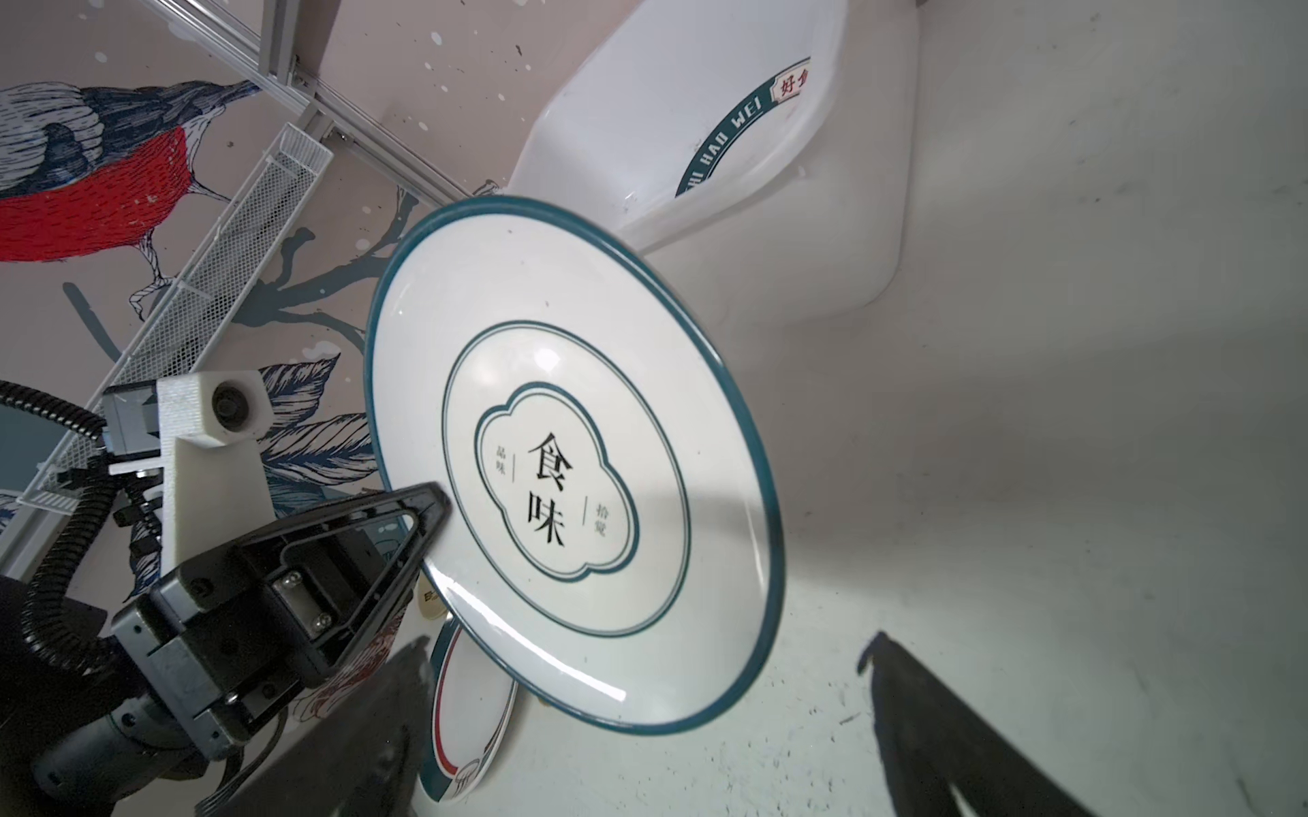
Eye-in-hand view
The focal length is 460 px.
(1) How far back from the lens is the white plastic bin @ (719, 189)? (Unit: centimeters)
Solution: 20.7 centimetres
